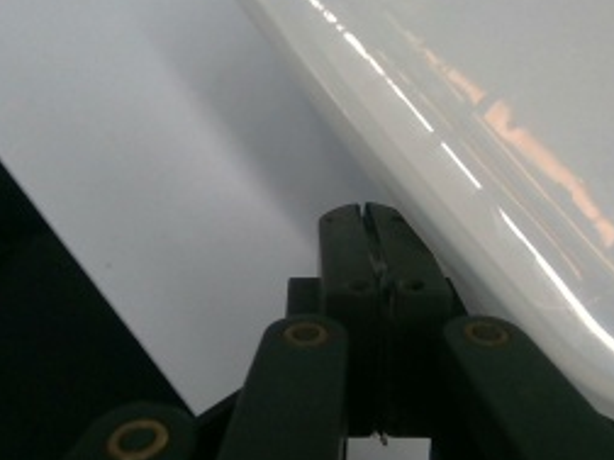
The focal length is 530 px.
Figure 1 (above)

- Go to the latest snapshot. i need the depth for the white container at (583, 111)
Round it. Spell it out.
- fourteen centimetres
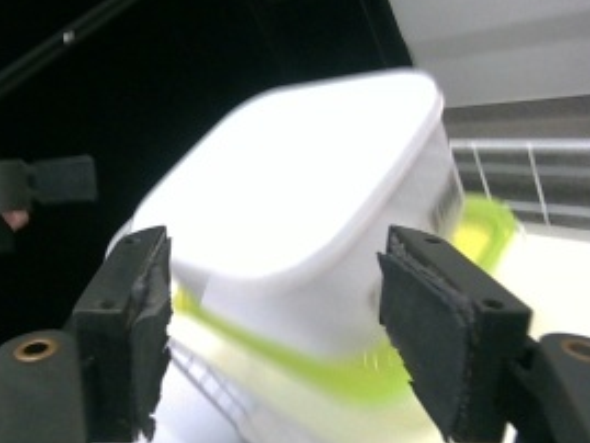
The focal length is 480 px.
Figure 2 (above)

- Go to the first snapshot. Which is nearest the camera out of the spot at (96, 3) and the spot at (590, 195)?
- the spot at (590, 195)
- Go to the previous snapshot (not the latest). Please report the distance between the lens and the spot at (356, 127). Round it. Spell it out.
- fifteen centimetres
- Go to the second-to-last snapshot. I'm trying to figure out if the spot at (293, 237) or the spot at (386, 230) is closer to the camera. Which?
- the spot at (386, 230)
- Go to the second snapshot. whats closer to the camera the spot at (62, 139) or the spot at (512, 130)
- the spot at (62, 139)
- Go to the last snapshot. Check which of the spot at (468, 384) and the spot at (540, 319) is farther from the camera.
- the spot at (540, 319)
